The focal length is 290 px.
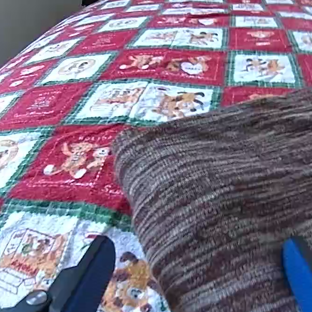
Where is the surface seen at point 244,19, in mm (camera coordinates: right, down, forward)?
(158, -260, 475)

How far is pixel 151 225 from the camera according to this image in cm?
13.1

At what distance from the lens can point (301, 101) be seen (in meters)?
0.181

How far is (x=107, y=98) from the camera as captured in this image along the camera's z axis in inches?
12.01

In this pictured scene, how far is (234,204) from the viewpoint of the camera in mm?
123

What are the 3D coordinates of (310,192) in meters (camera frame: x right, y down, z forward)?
(0.080, 0.019, 0.134)

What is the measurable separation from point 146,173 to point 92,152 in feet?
0.335

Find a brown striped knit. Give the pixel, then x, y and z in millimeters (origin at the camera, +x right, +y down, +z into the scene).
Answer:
[299, 212], at (70, 28, 126)

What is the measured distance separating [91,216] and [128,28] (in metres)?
0.406

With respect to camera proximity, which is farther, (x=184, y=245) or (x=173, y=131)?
(x=173, y=131)

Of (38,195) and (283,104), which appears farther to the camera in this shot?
(38,195)

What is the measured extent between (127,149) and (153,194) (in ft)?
0.118

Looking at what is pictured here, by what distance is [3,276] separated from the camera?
155 mm

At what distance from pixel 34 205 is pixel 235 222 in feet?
0.486

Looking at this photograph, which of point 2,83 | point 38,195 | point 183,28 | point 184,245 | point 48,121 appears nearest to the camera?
point 184,245

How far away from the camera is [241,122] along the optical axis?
17.1cm

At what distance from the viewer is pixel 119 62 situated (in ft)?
1.232

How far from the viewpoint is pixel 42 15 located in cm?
154.7
